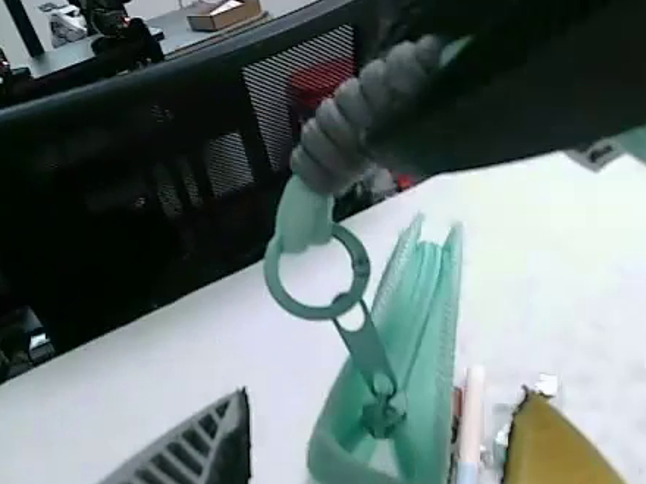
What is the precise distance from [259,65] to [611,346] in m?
0.45

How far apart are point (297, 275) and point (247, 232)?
0.948ft

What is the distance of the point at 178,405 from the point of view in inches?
16.37

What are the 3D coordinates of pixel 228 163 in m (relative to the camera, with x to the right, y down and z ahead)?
(-0.106, -0.088, 0.742)

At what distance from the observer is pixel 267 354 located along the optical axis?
442 mm

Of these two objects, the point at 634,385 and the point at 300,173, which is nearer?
the point at 300,173

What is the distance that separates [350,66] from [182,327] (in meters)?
0.38

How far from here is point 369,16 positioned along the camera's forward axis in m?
0.72

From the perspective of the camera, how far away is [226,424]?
0.11 metres

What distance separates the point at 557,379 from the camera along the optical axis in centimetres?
38.6

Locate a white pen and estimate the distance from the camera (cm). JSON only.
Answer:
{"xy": [466, 480], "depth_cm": 32.6}

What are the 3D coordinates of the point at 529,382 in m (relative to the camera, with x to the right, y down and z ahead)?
(0.117, 0.080, 0.387)

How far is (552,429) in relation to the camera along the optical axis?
114mm

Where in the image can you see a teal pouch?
(389, 405)

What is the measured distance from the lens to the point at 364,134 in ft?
0.42

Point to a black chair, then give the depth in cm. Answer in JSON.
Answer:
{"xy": [146, 170], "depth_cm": 71.1}

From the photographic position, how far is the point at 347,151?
0.13m

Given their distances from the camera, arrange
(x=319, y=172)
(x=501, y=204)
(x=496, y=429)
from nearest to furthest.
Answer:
1. (x=319, y=172)
2. (x=496, y=429)
3. (x=501, y=204)

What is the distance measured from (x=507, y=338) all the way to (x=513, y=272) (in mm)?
68

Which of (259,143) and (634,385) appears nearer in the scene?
(634,385)
